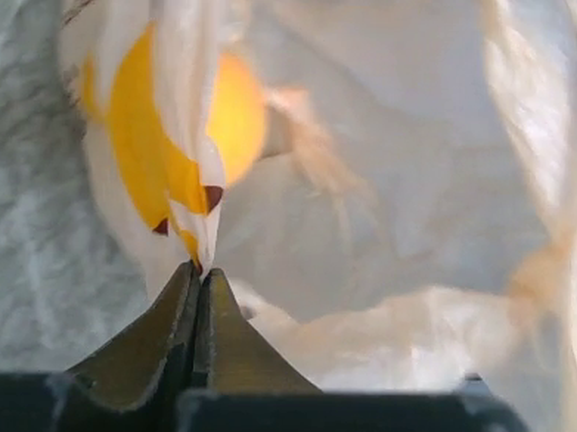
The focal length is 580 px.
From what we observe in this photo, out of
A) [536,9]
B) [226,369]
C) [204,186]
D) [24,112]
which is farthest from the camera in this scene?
[24,112]

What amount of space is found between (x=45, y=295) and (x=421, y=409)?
273mm

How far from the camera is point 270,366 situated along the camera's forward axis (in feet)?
0.276

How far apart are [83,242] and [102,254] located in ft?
0.043

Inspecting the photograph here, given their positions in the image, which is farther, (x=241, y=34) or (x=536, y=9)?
(x=241, y=34)

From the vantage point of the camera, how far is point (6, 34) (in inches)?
9.97

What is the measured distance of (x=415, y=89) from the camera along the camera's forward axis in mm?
285

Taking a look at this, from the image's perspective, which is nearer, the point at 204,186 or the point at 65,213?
the point at 204,186

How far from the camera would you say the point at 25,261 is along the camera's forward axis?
266 mm

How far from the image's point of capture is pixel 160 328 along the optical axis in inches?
3.86

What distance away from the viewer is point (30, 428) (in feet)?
0.102

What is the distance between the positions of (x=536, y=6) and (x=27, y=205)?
0.233 meters

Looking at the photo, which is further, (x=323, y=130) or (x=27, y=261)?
(x=323, y=130)

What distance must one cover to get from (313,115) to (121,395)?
0.794 feet

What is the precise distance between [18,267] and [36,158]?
2.09 inches

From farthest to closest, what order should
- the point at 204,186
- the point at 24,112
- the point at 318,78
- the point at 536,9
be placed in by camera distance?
the point at 318,78
the point at 24,112
the point at 536,9
the point at 204,186

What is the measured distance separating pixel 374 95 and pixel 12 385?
0.273 meters

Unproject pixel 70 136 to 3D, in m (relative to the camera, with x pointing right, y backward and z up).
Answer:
(-0.109, -0.279, 0.040)

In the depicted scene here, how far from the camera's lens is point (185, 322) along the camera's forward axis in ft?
0.334

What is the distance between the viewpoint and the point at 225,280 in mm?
130

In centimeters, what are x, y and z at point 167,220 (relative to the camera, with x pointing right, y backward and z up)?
(-3.3, -15.3, -0.1)

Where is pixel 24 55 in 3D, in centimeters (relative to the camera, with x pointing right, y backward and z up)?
(-12.5, -26.0, 7.6)

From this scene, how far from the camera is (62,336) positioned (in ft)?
0.925
